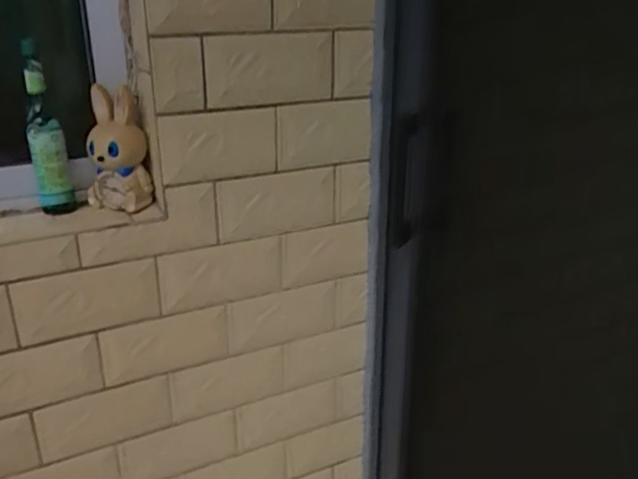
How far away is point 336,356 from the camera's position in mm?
1085

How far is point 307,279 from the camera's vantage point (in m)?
1.010

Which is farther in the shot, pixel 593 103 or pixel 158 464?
pixel 158 464

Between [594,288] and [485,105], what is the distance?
2.331 feet

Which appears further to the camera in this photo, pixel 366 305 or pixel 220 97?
pixel 366 305

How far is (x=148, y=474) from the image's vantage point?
95.4 centimetres

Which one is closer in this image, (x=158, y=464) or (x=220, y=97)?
(x=220, y=97)

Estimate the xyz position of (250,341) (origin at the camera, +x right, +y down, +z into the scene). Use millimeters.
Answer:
(-116, 172, 975)

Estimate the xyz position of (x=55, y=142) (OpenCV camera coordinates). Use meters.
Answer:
(-0.371, -0.137, 0.796)

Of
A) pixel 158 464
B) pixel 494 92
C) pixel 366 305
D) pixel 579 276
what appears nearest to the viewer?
pixel 494 92

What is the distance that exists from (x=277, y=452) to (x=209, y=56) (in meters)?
0.717

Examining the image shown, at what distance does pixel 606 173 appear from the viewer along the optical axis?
3.451 feet

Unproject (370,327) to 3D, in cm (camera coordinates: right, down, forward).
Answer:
(9.7, 16.7, 110.6)

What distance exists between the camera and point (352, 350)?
110.2 centimetres

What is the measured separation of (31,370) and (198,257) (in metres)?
0.283

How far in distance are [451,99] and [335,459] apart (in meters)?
0.773

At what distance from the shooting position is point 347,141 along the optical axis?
0.923 metres

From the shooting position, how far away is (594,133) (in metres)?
0.926

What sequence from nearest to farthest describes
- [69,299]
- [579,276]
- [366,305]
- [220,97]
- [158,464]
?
[69,299] → [220,97] → [158,464] → [366,305] → [579,276]

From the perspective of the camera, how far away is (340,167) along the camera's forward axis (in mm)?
948

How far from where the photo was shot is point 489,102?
29.23 inches

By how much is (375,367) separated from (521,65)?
0.697 m

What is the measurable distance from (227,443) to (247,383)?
4.70 inches
